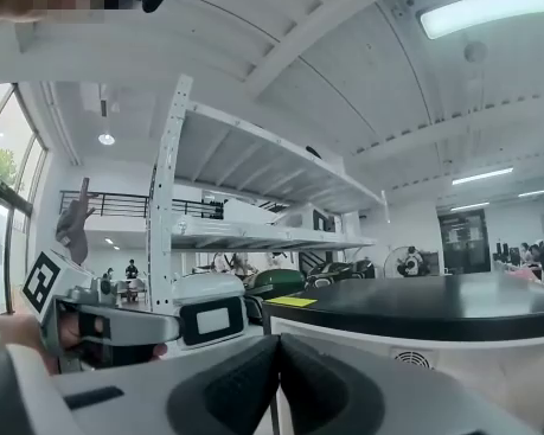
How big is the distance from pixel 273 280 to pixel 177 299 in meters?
0.416

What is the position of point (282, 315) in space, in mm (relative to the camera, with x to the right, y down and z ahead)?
(15, 147, 242)

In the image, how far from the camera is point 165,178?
465 mm

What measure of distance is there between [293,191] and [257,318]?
967mm

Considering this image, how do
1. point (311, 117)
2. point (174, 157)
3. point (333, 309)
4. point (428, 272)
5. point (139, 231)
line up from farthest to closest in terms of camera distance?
point (139, 231), point (428, 272), point (311, 117), point (174, 157), point (333, 309)

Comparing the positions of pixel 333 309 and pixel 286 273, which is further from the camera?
pixel 286 273

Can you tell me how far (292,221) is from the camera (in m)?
1.131

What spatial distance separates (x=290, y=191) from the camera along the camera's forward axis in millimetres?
1406

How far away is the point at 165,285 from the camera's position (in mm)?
396

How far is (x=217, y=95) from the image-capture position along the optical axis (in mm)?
1422

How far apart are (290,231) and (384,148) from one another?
8.153ft

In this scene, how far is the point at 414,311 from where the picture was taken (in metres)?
0.139

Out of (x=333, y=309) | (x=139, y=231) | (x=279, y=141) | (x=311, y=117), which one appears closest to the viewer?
(x=333, y=309)

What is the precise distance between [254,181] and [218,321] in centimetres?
89.5

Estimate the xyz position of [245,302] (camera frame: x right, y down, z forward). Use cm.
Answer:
(-12.3, 38.5, 75.0)

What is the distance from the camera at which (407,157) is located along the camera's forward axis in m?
2.495

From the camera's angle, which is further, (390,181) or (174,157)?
(390,181)

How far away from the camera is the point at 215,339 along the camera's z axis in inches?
21.20

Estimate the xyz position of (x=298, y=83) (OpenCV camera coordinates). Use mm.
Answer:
(227, -1261, 1517)

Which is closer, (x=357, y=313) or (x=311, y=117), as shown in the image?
(x=357, y=313)

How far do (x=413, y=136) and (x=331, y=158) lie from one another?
3.945 ft

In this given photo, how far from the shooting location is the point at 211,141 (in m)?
0.761

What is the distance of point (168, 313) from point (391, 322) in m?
0.475
